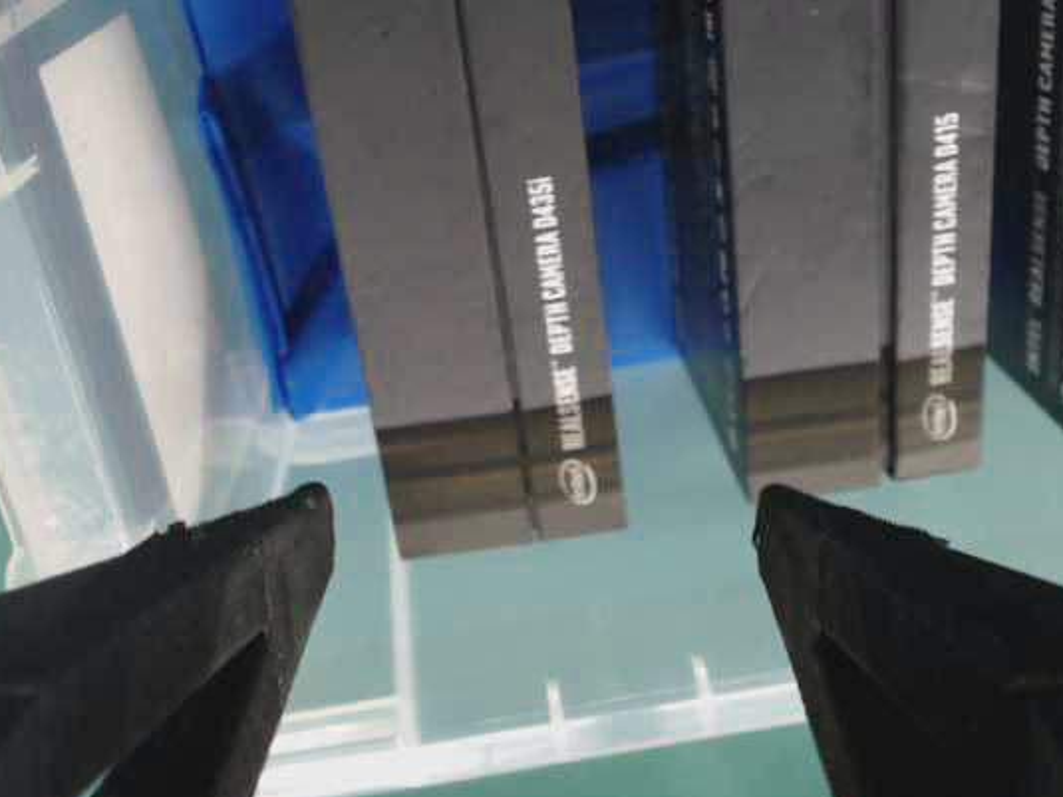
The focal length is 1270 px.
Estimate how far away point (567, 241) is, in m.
0.25
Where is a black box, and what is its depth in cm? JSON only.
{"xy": [942, 38], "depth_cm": 23.8}
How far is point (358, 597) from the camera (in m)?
0.29
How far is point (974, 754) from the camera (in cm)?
9.3
